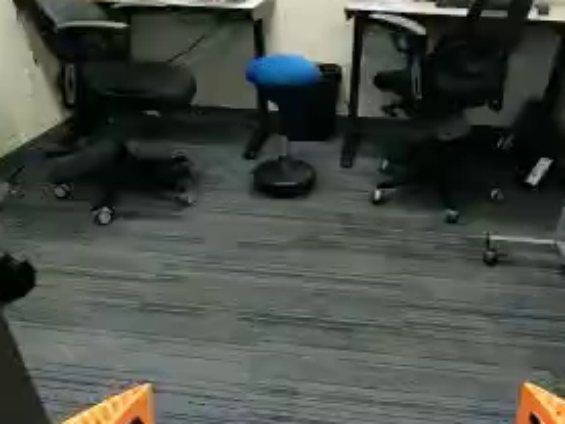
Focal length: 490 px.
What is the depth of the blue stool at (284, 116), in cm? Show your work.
Actual size ≈ 63.1 cm
Edge pixels: (284, 54), (284, 197)
Apparent size = 197 - 54 = 143 px
Depth = focal length × actual size / apparent size = 490 × 63.1 / 143 = 216.2 cm
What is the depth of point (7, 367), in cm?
94.3
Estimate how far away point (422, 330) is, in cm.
163.5
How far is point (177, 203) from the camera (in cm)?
230.1
